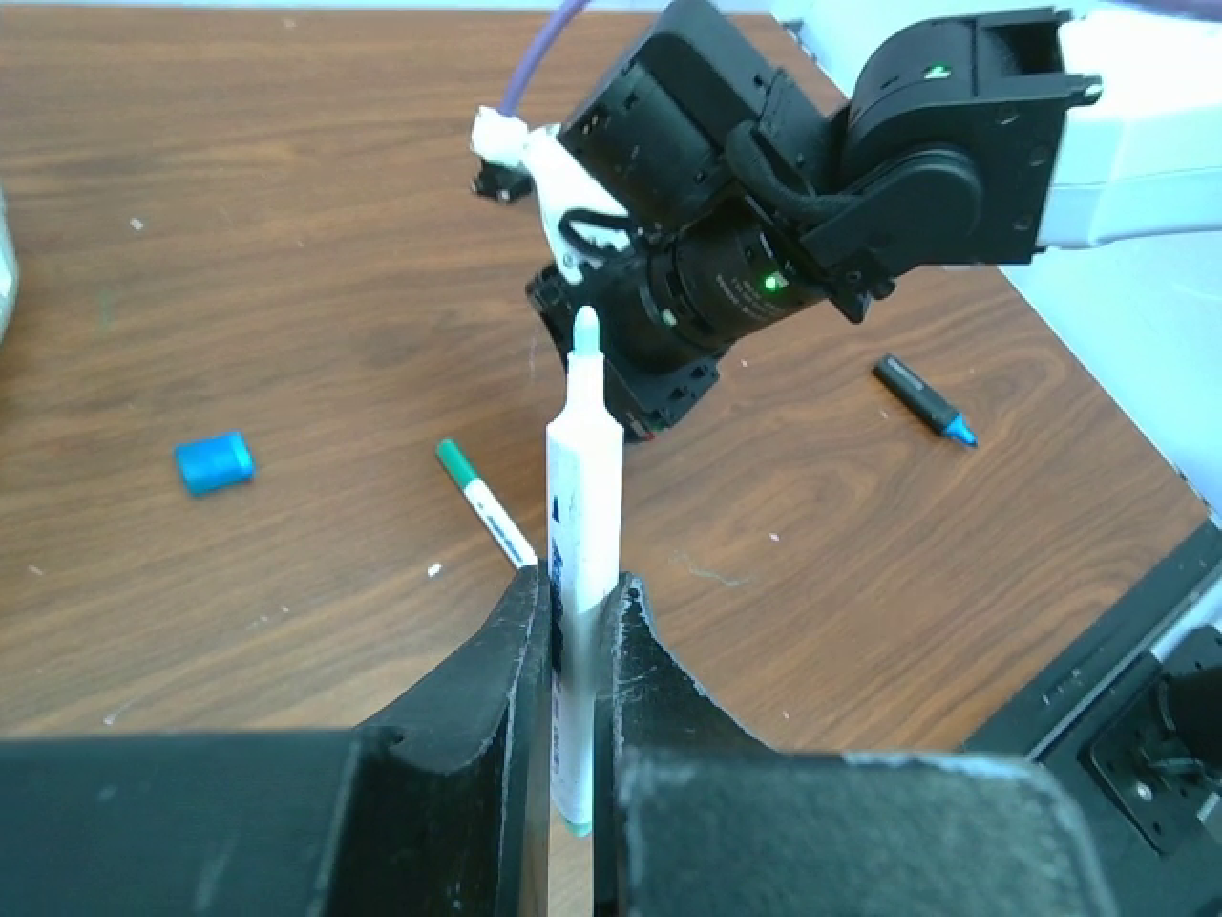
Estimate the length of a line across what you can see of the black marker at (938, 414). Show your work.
True size ≈ 9.9 cm
Edge pixels: (878, 362), (975, 446)
Size in pixels = √((975 - 878)² + (446 - 362)²) = 128 px
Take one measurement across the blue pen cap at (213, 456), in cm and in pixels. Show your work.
True size ≈ 2.4 cm
Edge pixels: (208, 440), (223, 485)
Size in pixels = √((223 - 208)² + (485 - 440)²) = 47 px
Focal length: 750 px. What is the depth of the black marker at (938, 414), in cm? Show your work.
Distance from the camera = focal length · true size / size in pixels = 750 · 9.9 / 128 = 58.0 cm
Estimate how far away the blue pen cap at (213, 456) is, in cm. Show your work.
Distance from the camera = focal length · true size / size in pixels = 750 · 2.4 / 47 = 38.3 cm
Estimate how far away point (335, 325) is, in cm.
44.1
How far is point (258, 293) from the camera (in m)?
0.43
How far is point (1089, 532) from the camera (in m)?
0.58
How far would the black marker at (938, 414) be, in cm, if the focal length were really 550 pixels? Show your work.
Distance from the camera = focal length · true size / size in pixels = 550 · 9.9 / 128 = 42.5 cm
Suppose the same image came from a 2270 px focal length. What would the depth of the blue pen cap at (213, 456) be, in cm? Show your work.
Distance from the camera = focal length · true size / size in pixels = 2270 · 2.4 / 47 = 115.9 cm
